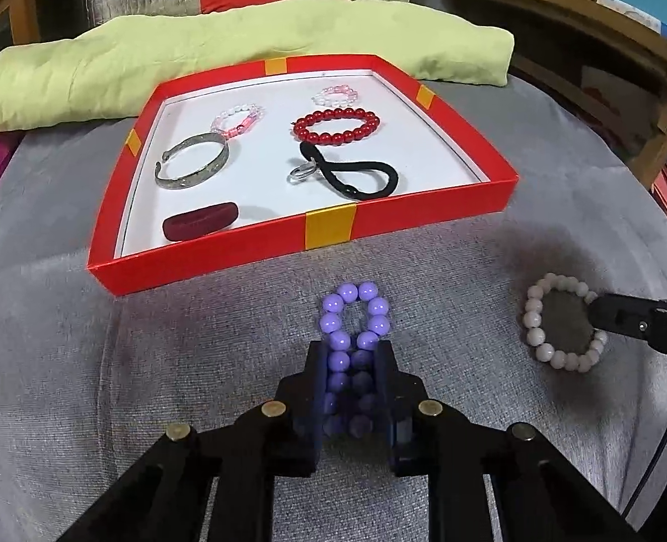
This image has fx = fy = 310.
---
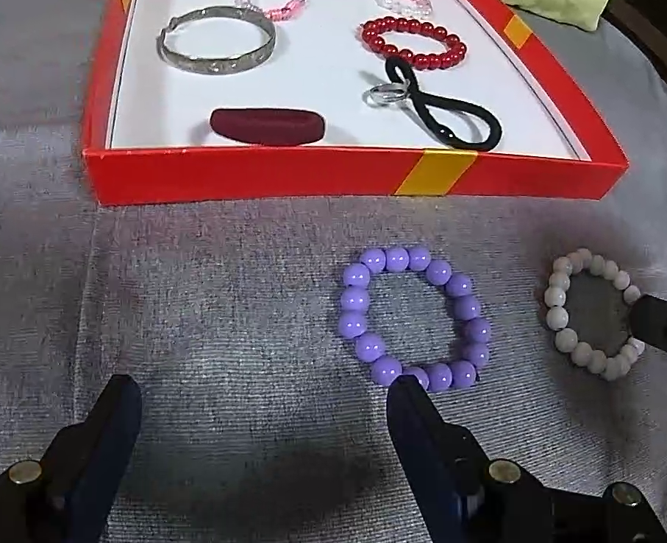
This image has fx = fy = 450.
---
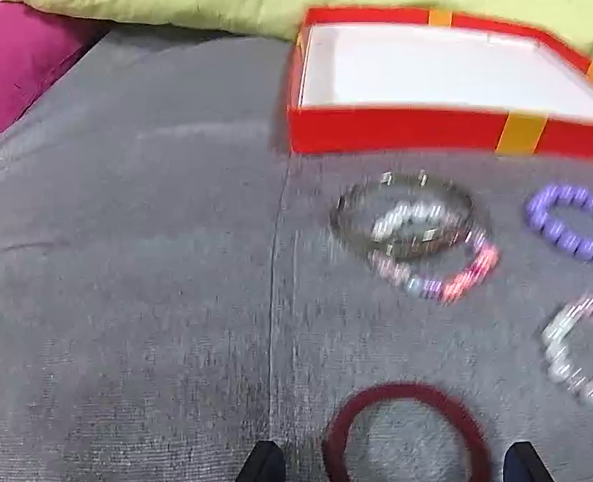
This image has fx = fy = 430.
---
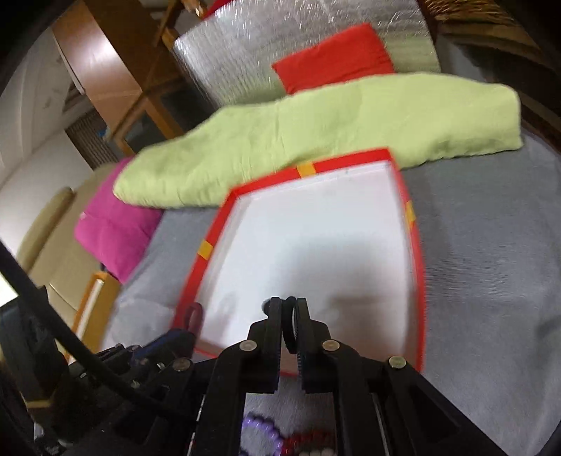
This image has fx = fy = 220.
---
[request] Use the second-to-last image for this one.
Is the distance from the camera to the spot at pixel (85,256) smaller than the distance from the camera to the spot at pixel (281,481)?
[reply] no
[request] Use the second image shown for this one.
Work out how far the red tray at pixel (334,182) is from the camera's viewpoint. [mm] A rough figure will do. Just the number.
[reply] 171
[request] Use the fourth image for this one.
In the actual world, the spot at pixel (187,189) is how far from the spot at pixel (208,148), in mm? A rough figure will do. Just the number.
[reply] 110
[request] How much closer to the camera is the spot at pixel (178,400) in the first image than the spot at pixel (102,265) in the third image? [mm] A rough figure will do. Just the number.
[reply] 74
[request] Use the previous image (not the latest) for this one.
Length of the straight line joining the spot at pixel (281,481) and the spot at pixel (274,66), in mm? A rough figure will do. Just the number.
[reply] 343
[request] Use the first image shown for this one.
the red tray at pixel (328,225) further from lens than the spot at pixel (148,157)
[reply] no
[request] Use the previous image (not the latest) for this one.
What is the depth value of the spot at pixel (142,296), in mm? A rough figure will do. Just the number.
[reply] 171
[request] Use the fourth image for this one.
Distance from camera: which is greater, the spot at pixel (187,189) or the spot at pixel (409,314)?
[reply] spot at pixel (187,189)
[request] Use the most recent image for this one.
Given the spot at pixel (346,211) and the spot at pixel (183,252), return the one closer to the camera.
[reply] spot at pixel (346,211)
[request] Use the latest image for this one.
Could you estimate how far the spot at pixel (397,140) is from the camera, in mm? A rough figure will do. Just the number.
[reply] 234
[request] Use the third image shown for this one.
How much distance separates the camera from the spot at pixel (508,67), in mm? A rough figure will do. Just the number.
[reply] 339
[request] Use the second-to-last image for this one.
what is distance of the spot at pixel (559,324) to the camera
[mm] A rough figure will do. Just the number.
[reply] 139
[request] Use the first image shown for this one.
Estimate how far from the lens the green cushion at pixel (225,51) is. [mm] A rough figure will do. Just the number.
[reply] 270
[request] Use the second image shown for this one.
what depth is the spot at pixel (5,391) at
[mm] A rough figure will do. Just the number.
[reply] 107
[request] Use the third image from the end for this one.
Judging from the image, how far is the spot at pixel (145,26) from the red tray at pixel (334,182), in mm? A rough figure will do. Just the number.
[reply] 152
